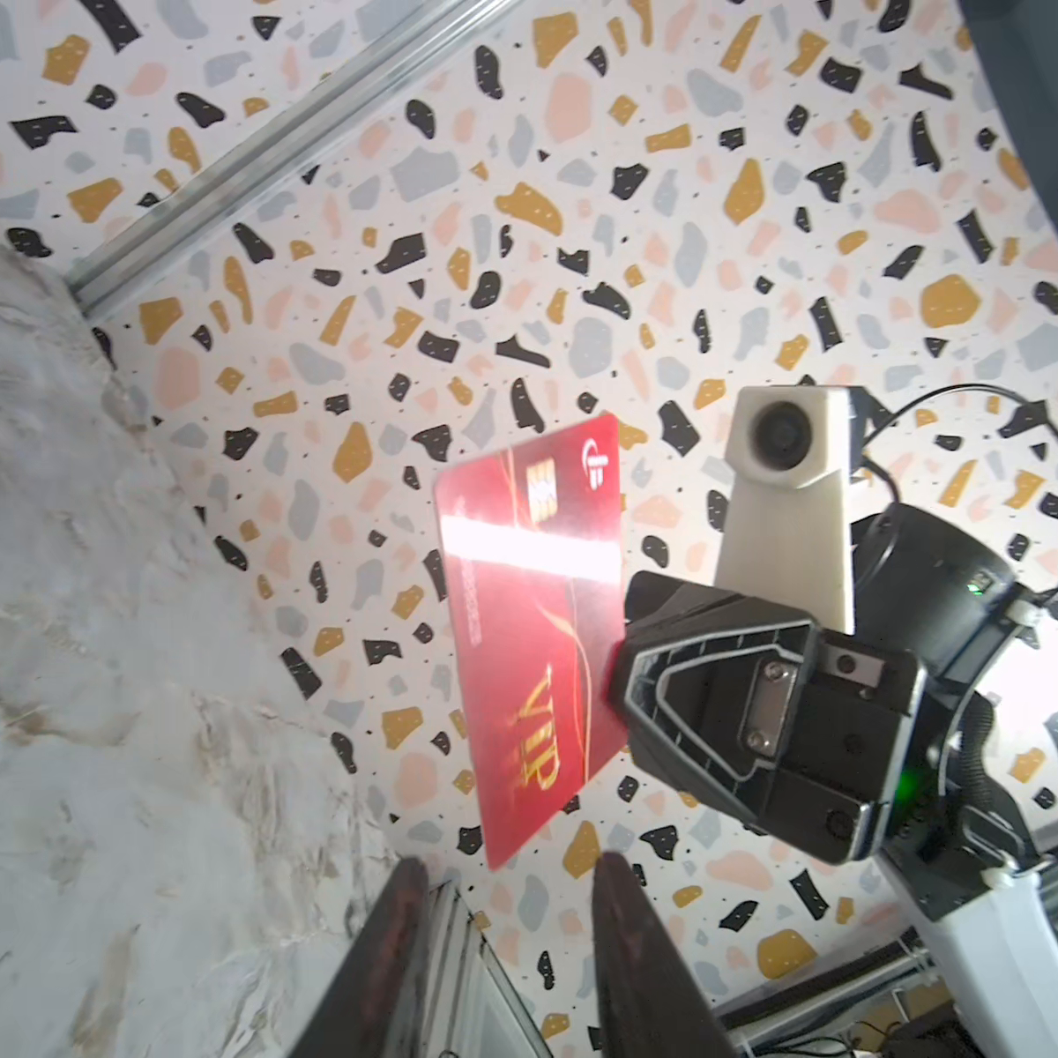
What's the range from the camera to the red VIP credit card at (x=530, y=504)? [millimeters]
123 millimeters
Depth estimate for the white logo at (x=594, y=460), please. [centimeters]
13.6 centimeters
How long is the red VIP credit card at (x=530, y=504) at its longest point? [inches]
3.3 inches
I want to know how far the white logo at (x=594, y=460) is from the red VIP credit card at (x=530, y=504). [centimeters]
2.3 centimeters
